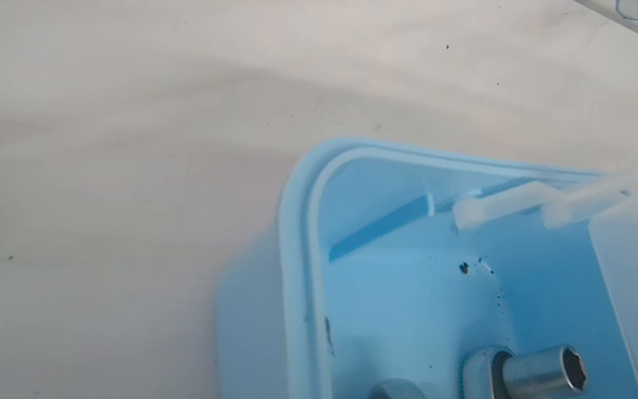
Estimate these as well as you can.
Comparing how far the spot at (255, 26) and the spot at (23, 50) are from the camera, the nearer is the spot at (23, 50).
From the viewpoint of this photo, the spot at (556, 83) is 33.2 cm away.
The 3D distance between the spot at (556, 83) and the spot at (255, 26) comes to 22.6 cm.
